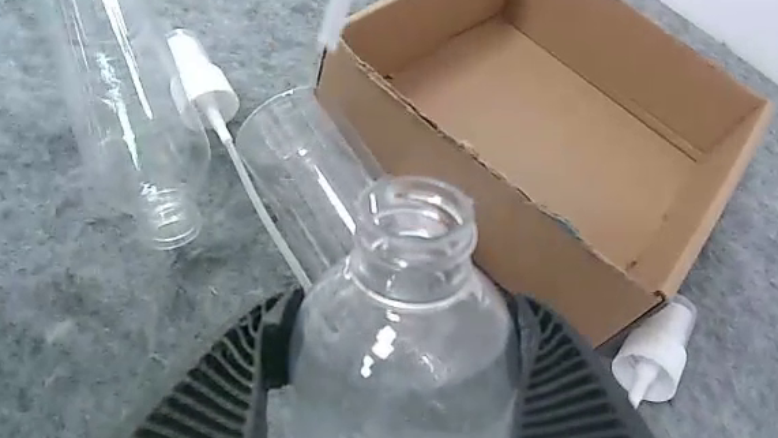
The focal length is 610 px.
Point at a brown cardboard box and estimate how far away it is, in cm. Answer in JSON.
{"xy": [560, 113], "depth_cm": 33.5}
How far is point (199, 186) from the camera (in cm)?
24.2
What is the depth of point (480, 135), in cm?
30.9
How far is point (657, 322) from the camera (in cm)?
24.6
